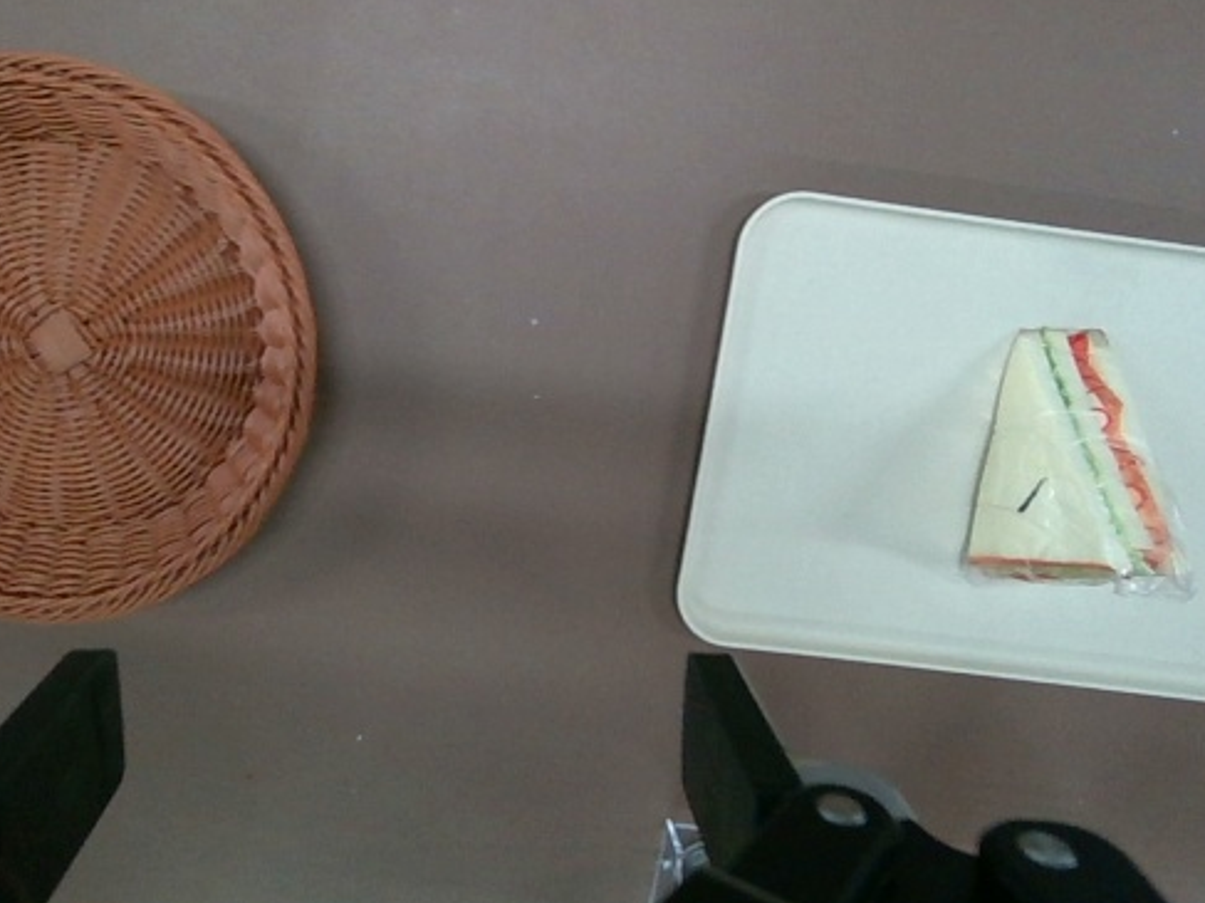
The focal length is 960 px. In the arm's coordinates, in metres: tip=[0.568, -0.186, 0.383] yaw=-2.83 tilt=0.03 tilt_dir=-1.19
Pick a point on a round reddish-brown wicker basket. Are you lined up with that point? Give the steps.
Round reddish-brown wicker basket: at (25, 320)
Spot straight below the gripper: (457, 357)
Error right in the picture ≈ -0.237 m
Error up in the picture ≈ 0.024 m
Picture right, in the arm's axes = (cos(yaw), sin(yaw)) = (cos(-2.83), sin(-2.83)) = (-0.952, -0.307)
Picture up, in the arm's axes = (-sin(yaw), cos(yaw)) = (0.307, -0.952)
Move = error right · picture right + error up · picture up = -0.237 · (-0.952, -0.307) + 0.024 · (0.307, -0.952) = (0.233, 0.050) m
Target = tip + move = (0.568, -0.186) + (0.233, 0.050) = (0.801, -0.136) m
Length of the move = √(0.233² + 0.050²) = 0.238 m
Lined up (within 0.02 m)? 0.238 ≥ 0.02, so no
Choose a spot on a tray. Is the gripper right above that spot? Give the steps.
Tray: at (874, 320)
Spot straight below the gripper: (457, 357)
Error right in the picture ≈ 0.235 m
Error up in the picture ≈ 0.019 m
Picture right, in the arm's axes = (cos(yaw), sin(yaw)) = (cos(-2.83), sin(-2.83)) = (-0.952, -0.307)
Picture up, in the arm's axes = (-sin(yaw), cos(yaw)) = (0.307, -0.952)
Move = error right · picture right + error up · picture up = 0.235 · (-0.952, -0.307) + 0.019 · (0.307, -0.952) = (-0.218, -0.090) m
Target = tip + move = (0.568, -0.186) + (-0.218, -0.090) = (0.350, -0.276) m
Length of the move = √((-0.218)² + (-0.090)²) = 0.236 m
Lined up (within 0.02 m)? 0.236 ≥ 0.02, so no
